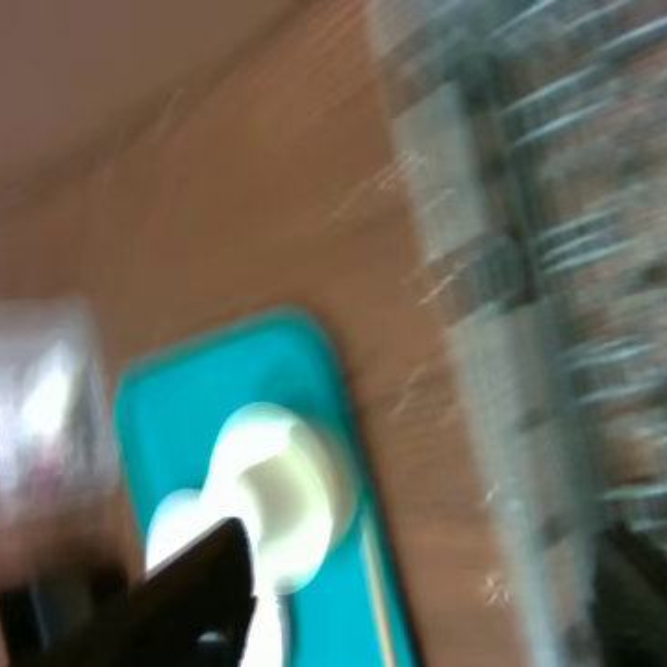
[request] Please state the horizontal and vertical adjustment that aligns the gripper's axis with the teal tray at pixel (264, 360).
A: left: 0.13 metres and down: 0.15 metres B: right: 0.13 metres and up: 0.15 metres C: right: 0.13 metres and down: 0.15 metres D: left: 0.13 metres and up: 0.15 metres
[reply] A
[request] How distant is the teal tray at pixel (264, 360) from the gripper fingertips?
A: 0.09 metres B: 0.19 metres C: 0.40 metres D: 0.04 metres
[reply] C
